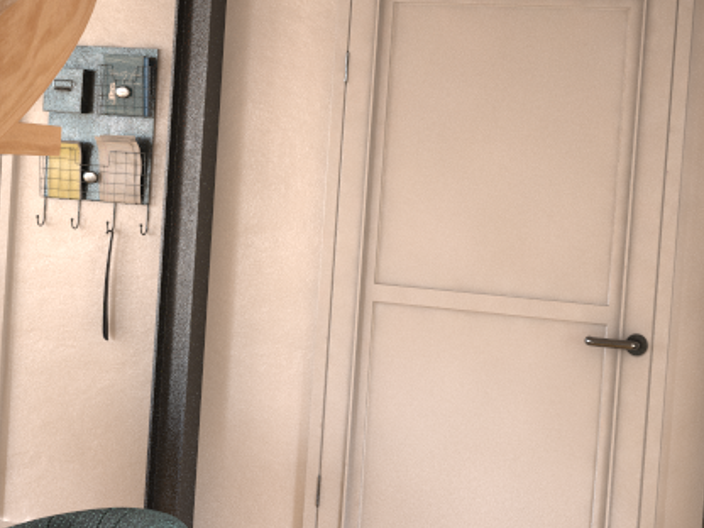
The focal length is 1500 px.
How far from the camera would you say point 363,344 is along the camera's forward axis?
5.18 metres

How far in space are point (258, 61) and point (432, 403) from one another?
1344 mm

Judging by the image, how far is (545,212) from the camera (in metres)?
4.96

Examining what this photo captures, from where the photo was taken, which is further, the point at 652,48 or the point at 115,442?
the point at 115,442

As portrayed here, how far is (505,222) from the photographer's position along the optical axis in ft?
16.4

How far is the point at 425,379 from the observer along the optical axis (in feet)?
16.8

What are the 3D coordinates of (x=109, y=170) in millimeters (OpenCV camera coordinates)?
(-888, -344, 5449)

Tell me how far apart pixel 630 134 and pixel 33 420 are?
2.46 m

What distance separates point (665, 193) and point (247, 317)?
5.01 ft

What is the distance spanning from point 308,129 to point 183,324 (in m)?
0.82

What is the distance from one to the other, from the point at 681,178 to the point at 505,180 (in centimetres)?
57

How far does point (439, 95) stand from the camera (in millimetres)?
5062

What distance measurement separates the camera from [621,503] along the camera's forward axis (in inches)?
193

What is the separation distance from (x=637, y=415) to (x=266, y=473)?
52.5 inches

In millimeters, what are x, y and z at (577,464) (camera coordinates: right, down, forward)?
(740, 656, 4961)

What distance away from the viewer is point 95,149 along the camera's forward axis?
5.50 metres

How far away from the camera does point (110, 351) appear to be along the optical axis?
5.52m

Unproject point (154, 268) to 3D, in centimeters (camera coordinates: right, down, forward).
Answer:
(-72, 1, 545)

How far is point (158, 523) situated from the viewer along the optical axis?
7.81 feet
